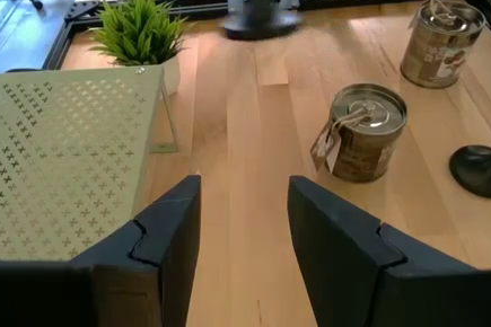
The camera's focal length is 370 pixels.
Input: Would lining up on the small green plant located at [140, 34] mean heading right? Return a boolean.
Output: false
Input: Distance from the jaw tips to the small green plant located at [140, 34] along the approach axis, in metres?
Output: 0.378
